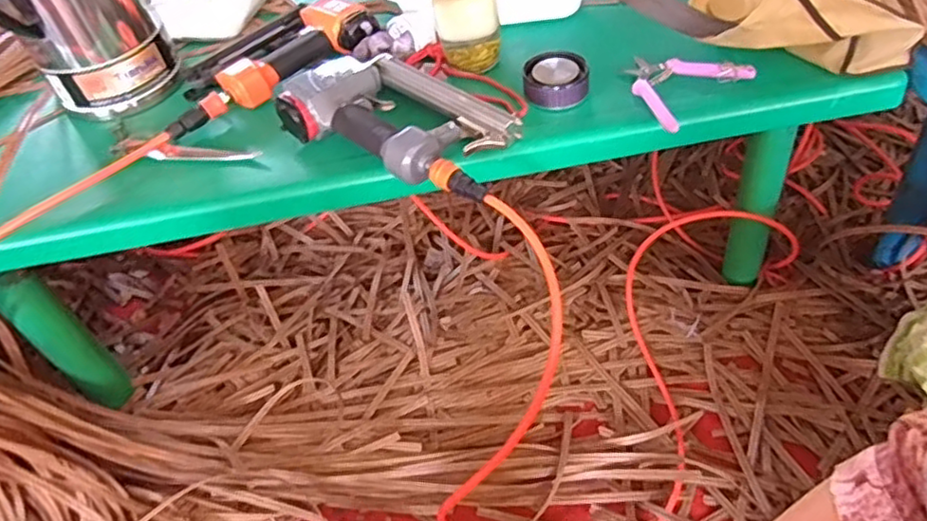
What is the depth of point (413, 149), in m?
0.66
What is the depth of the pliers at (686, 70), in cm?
72.7
